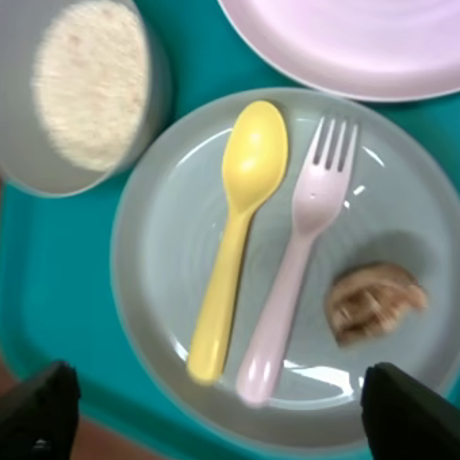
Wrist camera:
Input: To avoid the grey bowl at (20, 8), does the gripper need to move down or up in the image? Answer in JSON.
Output: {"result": "down"}
Input: Tell me the move, in the camera's own directions (left/right, up/down, forward/back), that brings the small brown food scrap at (375, 292) to where the grey bowl at (20, 8) is. In centimeters, please. Use signs: + is right and down and forward. Answer in JSON.
Output: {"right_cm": -18.6, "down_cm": -15.4, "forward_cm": 3.9}
